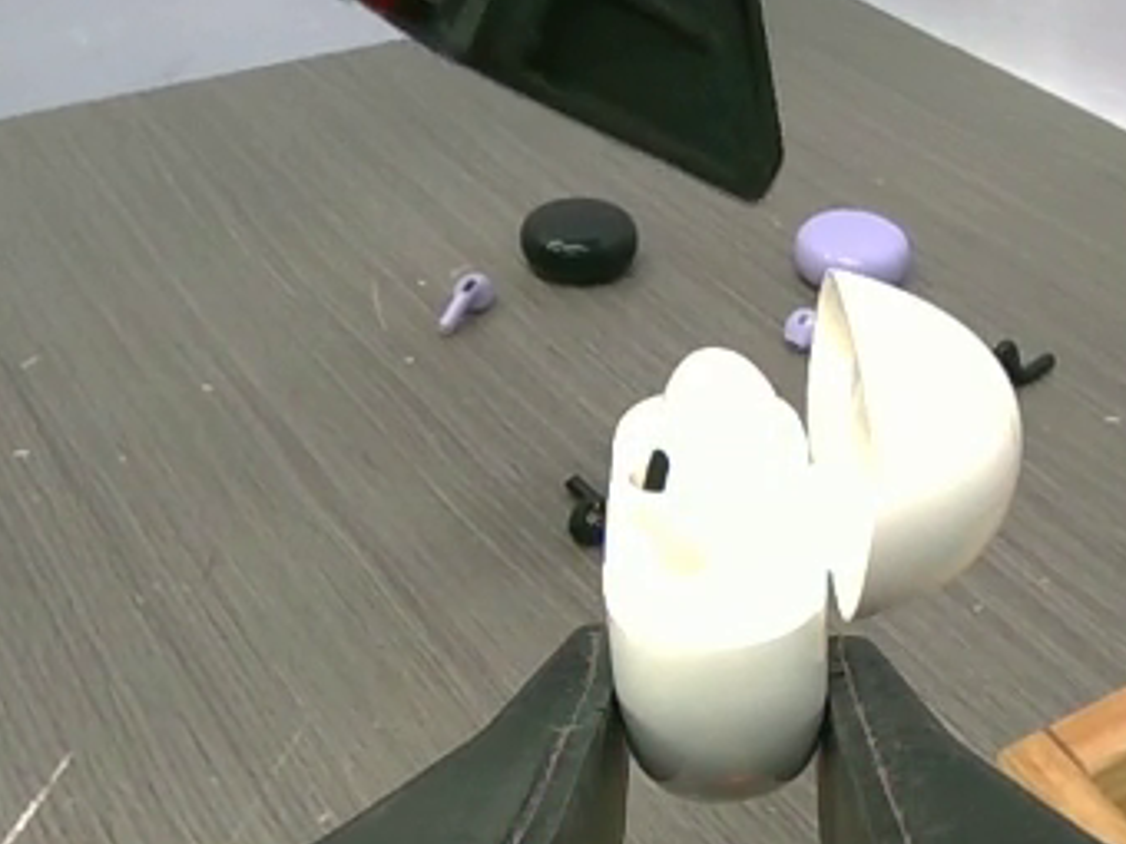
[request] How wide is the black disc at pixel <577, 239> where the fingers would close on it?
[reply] about 4.7 centimeters
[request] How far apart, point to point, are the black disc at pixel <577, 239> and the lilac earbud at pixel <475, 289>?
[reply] about 4.8 centimeters
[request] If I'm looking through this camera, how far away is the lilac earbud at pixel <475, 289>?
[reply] about 51.2 centimeters
